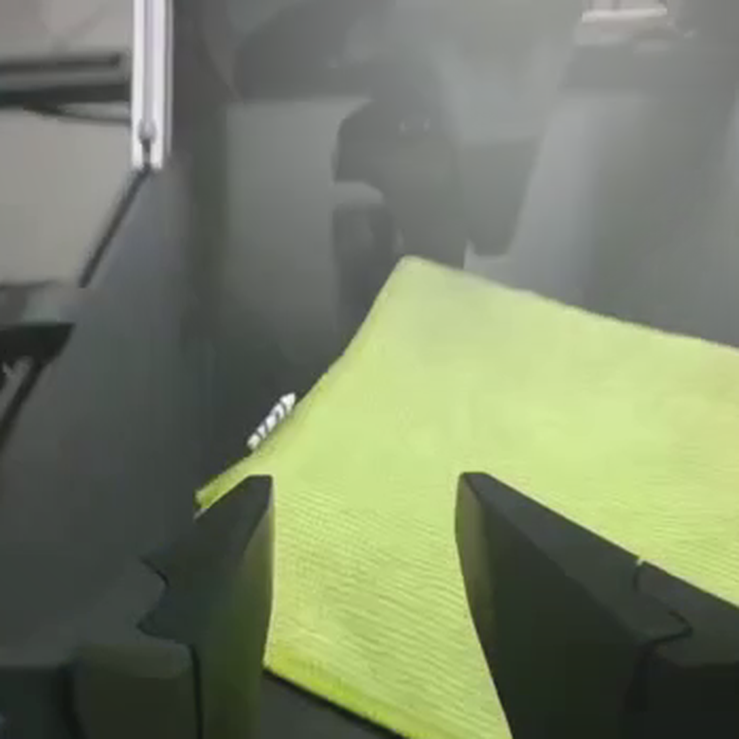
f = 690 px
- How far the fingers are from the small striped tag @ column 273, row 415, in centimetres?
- 11.9 centimeters
